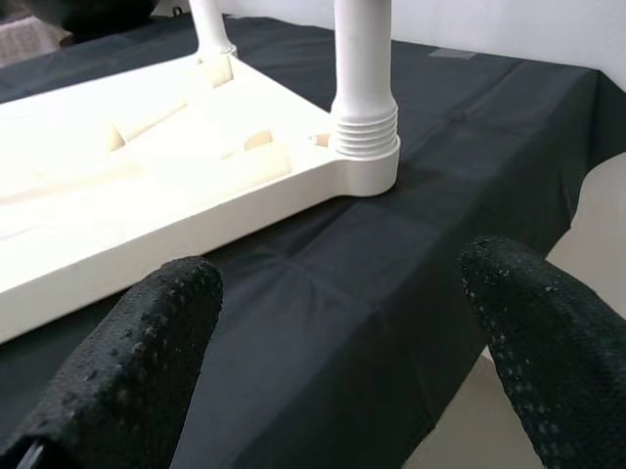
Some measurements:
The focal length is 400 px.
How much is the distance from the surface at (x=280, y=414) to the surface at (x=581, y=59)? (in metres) approximately 0.50 m
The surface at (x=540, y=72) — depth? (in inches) approximately 18 in
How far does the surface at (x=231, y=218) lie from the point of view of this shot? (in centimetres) approximately 26 cm
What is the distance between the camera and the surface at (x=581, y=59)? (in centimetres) approximately 45 cm
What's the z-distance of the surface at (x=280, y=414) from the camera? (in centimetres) approximately 19 cm
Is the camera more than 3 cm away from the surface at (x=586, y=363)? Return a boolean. true
